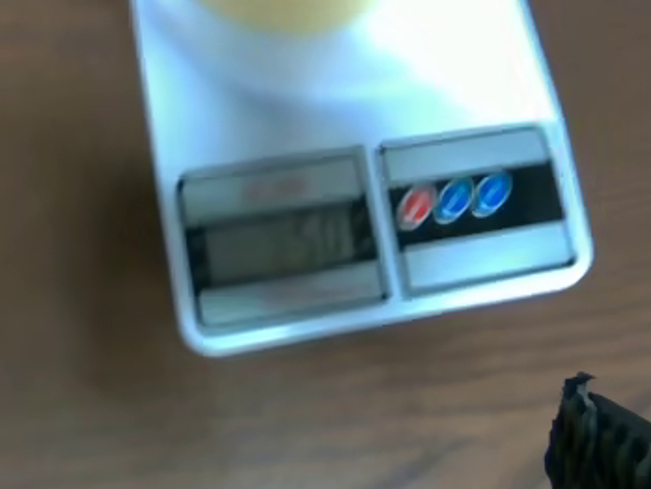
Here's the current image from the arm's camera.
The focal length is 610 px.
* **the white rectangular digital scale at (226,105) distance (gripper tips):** 5.8 inches.
